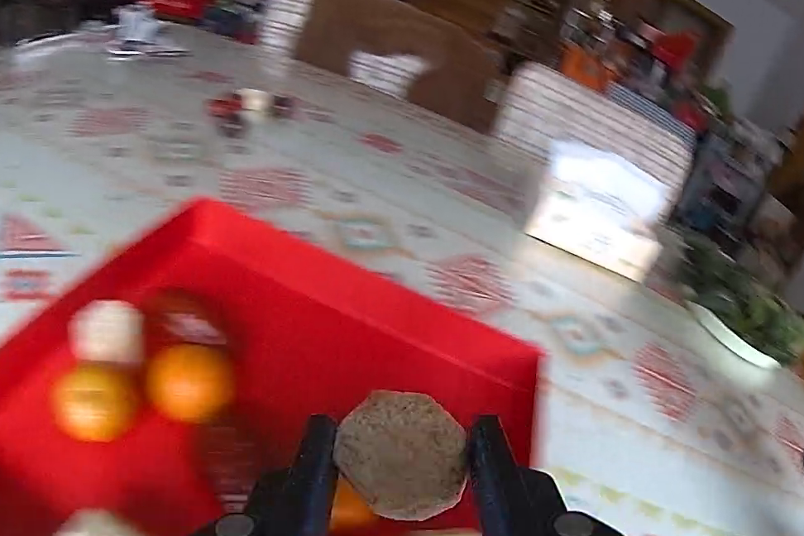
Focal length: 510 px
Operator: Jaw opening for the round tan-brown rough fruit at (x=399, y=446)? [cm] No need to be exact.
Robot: That'd be about 3cm.
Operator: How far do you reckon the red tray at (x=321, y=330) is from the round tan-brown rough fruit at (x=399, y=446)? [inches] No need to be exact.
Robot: My estimate is 7in.
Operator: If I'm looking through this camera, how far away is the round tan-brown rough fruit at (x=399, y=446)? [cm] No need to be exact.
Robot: It's roughly 11cm from the lens.
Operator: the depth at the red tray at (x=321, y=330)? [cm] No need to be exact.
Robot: Estimated at 29cm.
